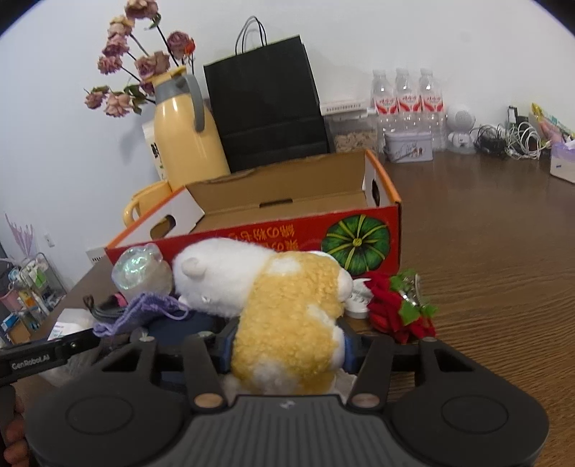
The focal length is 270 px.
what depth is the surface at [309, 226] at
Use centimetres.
21.4 centimetres.
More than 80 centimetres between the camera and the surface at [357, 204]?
No.
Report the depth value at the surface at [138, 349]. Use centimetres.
7.7 centimetres.
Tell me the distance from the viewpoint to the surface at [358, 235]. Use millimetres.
212 millimetres.
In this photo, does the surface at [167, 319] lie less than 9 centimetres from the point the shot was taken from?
No.
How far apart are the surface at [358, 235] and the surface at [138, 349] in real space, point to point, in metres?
0.180 metres.
